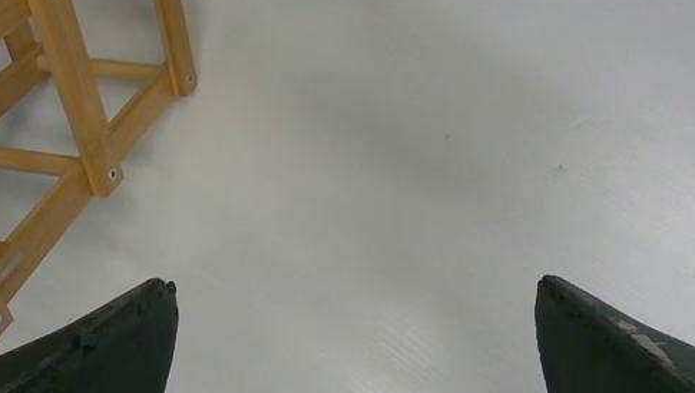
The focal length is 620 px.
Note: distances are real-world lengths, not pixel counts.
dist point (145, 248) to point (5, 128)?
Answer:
It comes to 14.4cm.
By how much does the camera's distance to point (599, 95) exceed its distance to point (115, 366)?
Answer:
Around 27.4cm deeper.
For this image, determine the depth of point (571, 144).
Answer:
Roughly 38.5cm.
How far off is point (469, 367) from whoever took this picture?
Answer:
It's roughly 38.2cm from the lens.
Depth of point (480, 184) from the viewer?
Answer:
Point (480, 184) sits about 39.3cm away.
